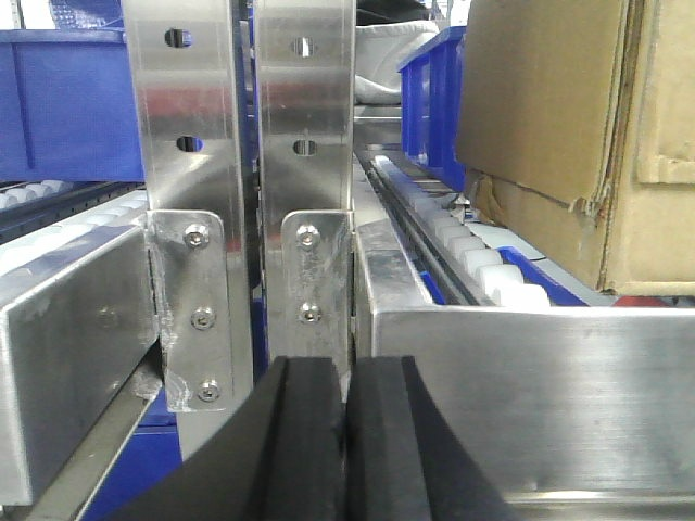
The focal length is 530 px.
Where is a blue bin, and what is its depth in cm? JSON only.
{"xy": [68, 129], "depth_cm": 69.1}
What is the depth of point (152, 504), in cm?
6.6
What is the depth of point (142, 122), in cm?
26.6
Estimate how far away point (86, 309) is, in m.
0.256
